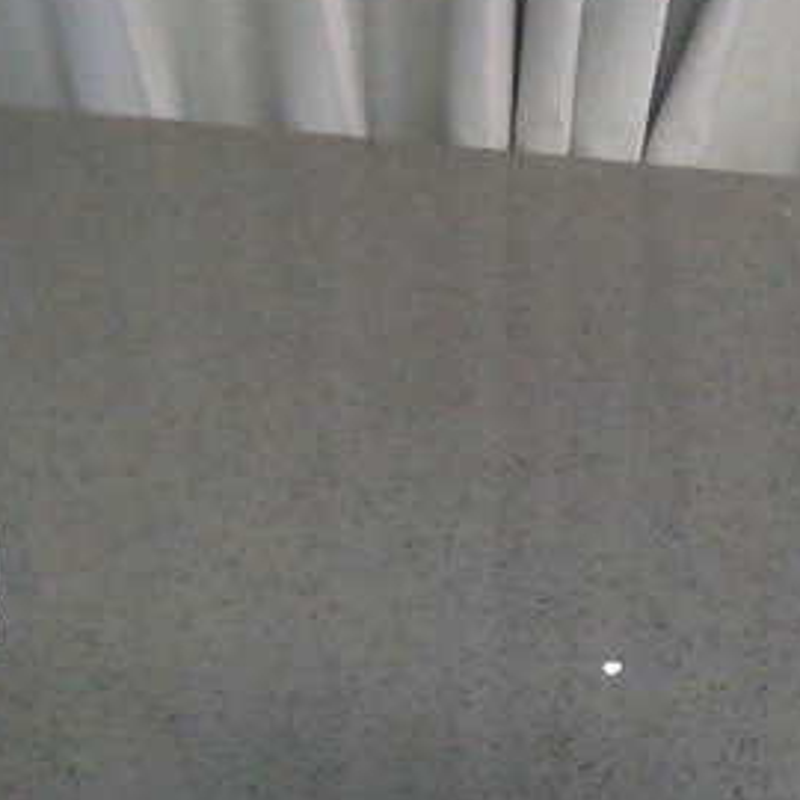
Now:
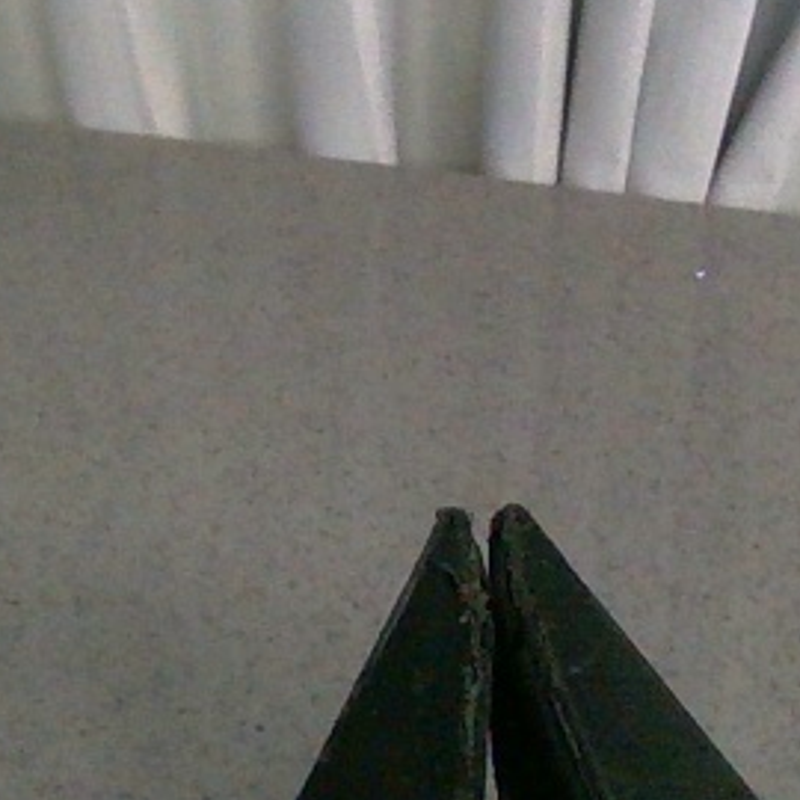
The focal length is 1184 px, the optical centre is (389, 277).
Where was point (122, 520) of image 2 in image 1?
[119, 413]
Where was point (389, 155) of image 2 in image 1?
[360, 130]
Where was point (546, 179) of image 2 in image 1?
[499, 145]
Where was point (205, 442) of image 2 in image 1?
[191, 354]
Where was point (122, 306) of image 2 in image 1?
[120, 252]
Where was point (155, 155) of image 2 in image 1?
[151, 132]
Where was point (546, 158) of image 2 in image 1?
[499, 128]
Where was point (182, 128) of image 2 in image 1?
[175, 111]
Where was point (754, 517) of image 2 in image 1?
[663, 403]
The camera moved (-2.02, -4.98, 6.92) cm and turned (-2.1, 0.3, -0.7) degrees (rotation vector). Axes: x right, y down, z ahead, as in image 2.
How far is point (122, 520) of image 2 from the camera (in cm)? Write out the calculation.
Same point in image 1: (119, 413)
Lens distortion: small
With the camera's turn undone = (119, 413) rotated by (2.1, -0.3, 0.7) degrees = (112, 366)
Disparity in y = 366 - 520 = -154 px
Pixels from centre = 366 - 277 = 89 px
Depth = (focal length × move down - pixels from centre × move ahead) / disparity = (1184 × (-4.98) - 89 × 6.92) / (-154) = (-5896.32 - 615.88) / (-154) = -6512.2 / (-154) = 42.3 cm
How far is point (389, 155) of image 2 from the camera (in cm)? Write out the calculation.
Same point in image 1: (360, 130)
Lens distortion: small
With the camera's turn undone = (360, 130) rotated by (2.1, -0.3, 0.7) degrees = (356, 85)
Disparity in y = 85 - 155 = -70 px
Pixels from centre = 85 - 277 = -192 px
Depth = (focal length × move down - pixels from centre × move ahead) / disparity = (1184 × (-4.98) - (-192) × 6.92) / (-70) = (-5896.32 - (-1328.64)) / (-70) = -4567.68 / (-70) = 65.3 cm
